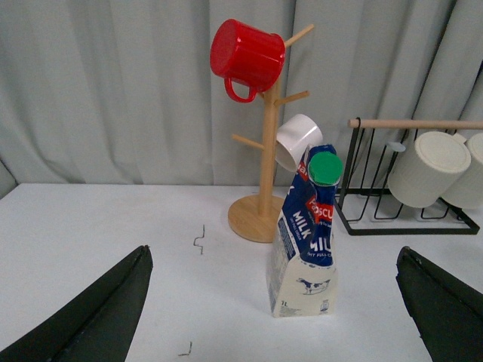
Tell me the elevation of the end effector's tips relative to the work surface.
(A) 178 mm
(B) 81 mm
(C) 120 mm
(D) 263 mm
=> (D) 263 mm
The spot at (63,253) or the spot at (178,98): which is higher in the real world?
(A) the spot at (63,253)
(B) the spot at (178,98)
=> (B) the spot at (178,98)
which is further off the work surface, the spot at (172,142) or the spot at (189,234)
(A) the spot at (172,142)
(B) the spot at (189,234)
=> (A) the spot at (172,142)
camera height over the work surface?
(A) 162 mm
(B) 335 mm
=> (B) 335 mm
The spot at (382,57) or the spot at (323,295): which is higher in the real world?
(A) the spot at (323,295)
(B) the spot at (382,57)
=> (B) the spot at (382,57)
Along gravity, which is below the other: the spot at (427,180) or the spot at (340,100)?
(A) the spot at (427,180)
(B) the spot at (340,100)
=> (A) the spot at (427,180)
